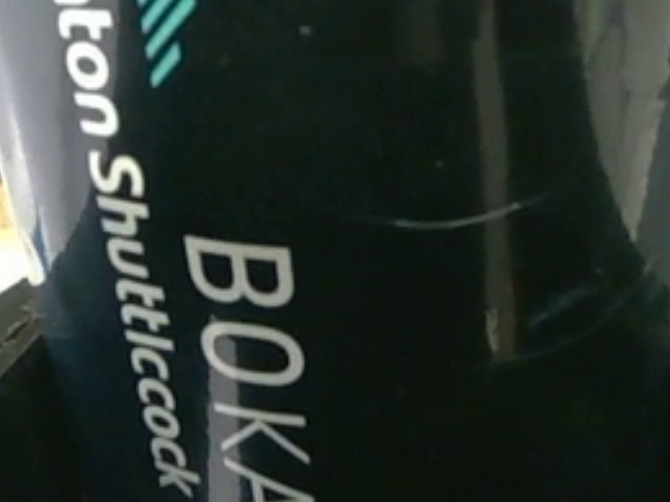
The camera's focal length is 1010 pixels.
### Can you measure the point at (493, 55) to the point at (127, 330)? Report lengths in cm. Round it. Don't use digits.
Four centimetres

### i need the depth for the point at (279, 305)
Report lengths in cm. Round it. Don't use digits.
Seven centimetres

### How much distance lies between the point at (127, 212) and the point at (377, 196), point to point? Report lengths in cm. Round it. Don't use digits.
Two centimetres

